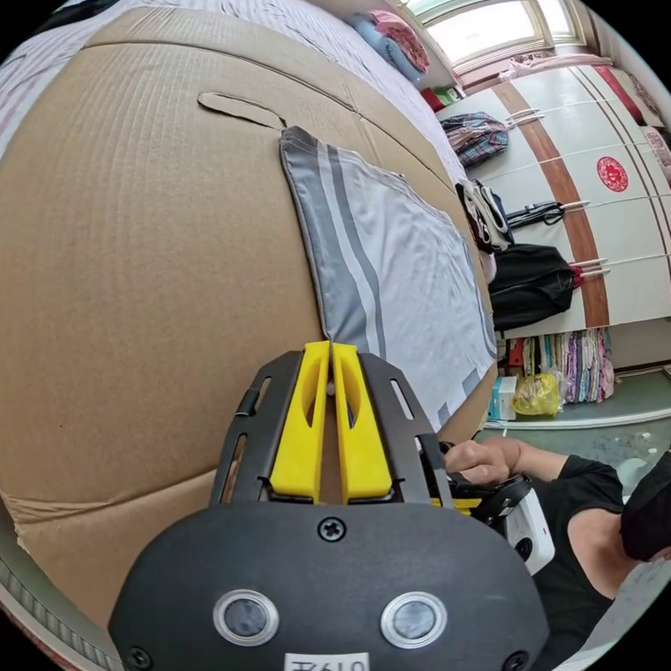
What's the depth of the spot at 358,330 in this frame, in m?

~0.269 m

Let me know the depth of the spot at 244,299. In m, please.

~0.193 m

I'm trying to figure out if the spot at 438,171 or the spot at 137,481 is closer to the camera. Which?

the spot at 137,481

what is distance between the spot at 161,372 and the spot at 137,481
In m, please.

~0.083 m

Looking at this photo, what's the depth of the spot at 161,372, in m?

~0.139 m

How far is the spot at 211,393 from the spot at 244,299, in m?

~0.083 m

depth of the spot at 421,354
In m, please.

~0.376 m

